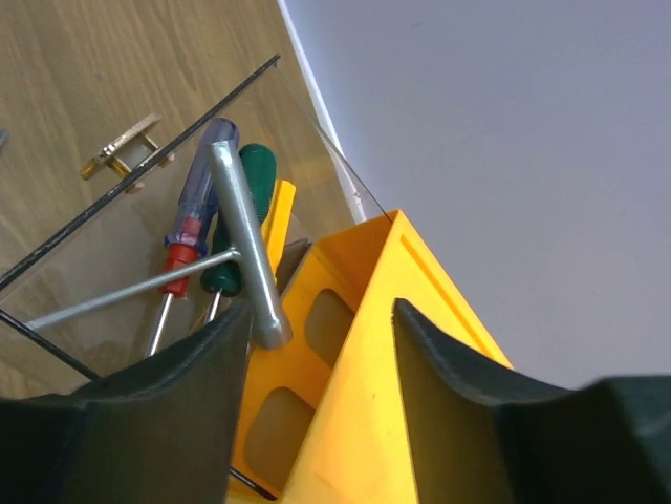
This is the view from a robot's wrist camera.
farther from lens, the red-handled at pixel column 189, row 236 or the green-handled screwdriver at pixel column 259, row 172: green-handled screwdriver
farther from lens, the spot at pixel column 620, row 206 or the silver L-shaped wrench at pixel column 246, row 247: spot at pixel column 620, row 206
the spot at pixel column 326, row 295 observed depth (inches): 10.8
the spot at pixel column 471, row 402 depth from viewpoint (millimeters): 62
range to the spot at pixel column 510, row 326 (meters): 0.411
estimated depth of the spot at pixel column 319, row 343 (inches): 10.2
